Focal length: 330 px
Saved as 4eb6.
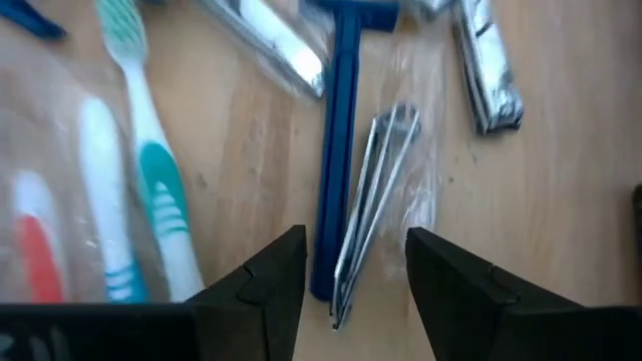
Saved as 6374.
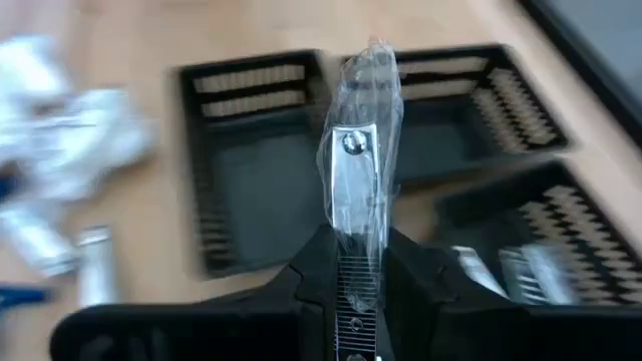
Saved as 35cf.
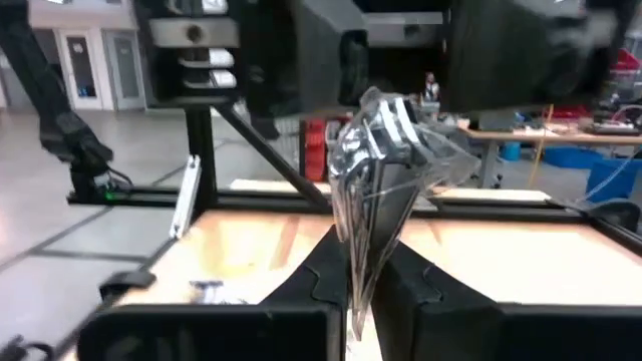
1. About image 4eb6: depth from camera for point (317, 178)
119 mm
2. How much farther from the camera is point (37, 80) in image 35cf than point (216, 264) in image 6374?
345 mm
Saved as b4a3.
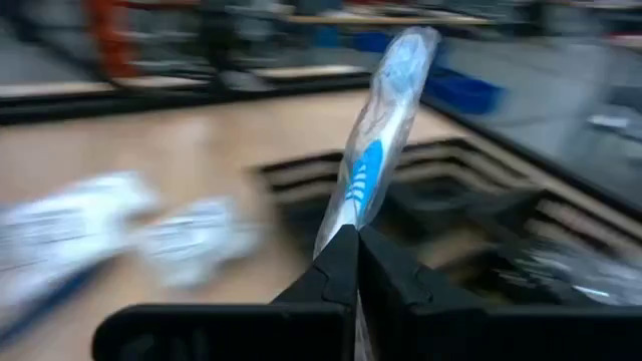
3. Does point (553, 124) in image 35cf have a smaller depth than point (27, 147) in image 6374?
No
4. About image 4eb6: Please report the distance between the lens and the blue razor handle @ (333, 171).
113 mm
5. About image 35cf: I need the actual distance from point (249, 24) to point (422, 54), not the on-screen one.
64 mm
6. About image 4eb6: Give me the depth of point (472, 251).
119 mm
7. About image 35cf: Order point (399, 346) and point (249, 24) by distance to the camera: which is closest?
Point (399, 346)
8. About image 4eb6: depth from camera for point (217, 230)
112 mm
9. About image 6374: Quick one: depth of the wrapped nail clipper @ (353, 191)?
89 mm
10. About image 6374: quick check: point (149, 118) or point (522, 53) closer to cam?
Point (149, 118)
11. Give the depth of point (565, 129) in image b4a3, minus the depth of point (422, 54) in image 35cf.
2722 mm
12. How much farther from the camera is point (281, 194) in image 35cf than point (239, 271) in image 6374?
504 mm
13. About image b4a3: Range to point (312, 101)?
625 mm
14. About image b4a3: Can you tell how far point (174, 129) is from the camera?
487 mm
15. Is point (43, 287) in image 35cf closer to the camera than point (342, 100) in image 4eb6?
No
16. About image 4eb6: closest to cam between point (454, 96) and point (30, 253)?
Point (30, 253)
